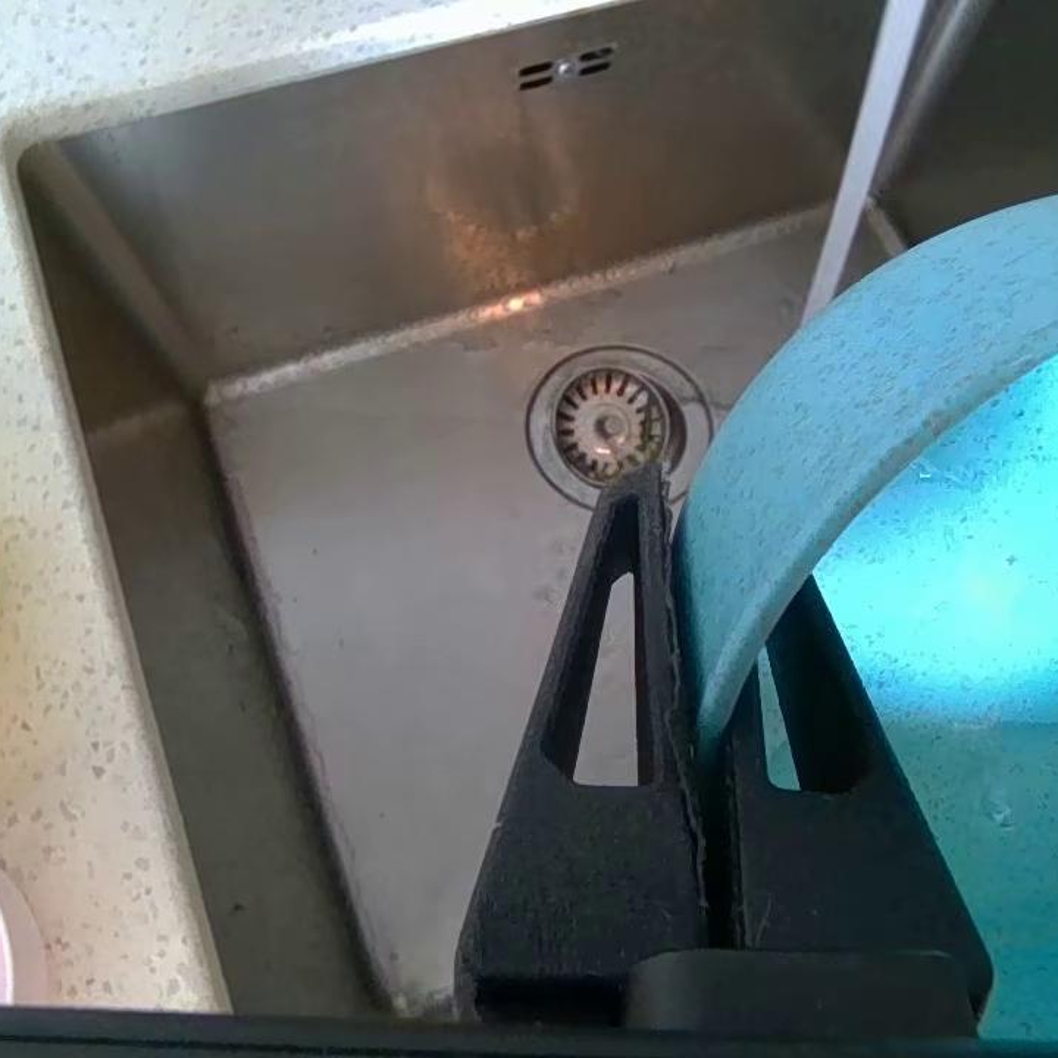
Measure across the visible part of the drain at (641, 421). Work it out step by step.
True size ≈ 11.5 cm
Endpoints: (528, 433), (709, 414)
Size in the image = √((709 − 528)² + (433 − 414)²) = 182 px
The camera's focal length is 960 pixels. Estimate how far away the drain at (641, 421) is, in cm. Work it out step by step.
Depth = focal length × true size / size in the image = 960 × 11.5 / 182 = 60.7 cm
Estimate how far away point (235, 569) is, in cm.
53.5
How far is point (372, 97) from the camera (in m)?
0.45
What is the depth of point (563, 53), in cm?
46.7
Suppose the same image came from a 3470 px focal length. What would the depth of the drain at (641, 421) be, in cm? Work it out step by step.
Depth = focal length × true size / size in the image = 3470 × 11.5 / 182 = 219.3 cm
